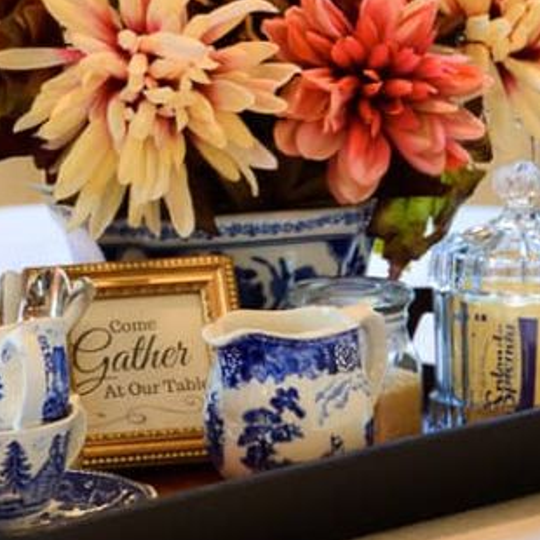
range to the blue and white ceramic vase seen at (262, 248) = 165 centimeters
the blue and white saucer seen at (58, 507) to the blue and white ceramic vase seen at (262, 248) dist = 25 centimeters
